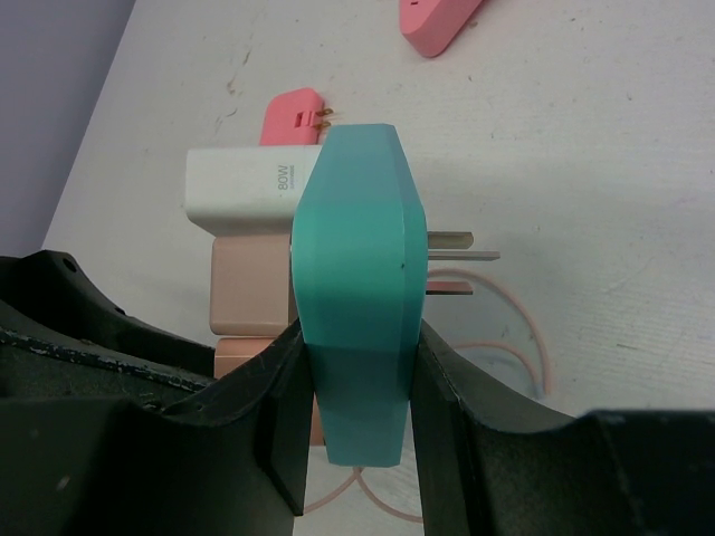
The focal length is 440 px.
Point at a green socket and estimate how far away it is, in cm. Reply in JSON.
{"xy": [358, 257], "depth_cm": 10.1}
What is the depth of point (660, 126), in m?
0.244
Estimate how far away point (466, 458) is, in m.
0.071
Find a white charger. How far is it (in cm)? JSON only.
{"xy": [240, 184], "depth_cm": 17.0}
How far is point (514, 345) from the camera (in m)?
0.254
